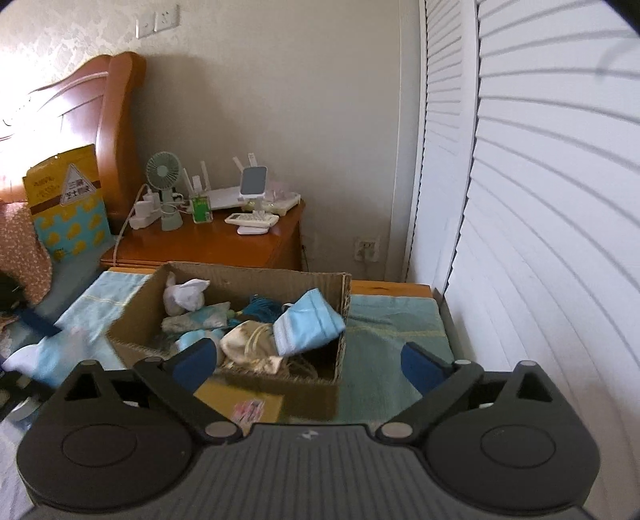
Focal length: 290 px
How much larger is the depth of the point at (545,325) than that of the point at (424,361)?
4.6 centimeters
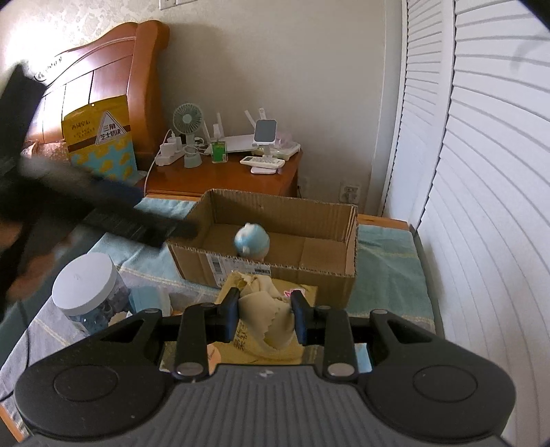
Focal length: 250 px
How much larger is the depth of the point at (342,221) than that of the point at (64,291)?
12.6 centimeters
